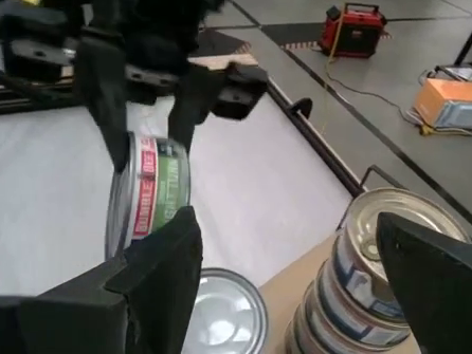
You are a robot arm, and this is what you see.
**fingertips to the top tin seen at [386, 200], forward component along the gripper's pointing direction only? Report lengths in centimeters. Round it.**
13 centimeters

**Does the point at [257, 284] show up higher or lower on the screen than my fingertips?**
lower

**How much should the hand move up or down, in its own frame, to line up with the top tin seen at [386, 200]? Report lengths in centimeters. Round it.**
6 centimeters down

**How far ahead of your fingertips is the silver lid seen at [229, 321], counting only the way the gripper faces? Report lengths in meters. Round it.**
0.11 meters

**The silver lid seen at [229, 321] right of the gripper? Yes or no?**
no

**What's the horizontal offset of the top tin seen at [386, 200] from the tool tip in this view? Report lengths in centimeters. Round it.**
8 centimeters to the right

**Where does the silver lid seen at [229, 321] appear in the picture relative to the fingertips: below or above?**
below

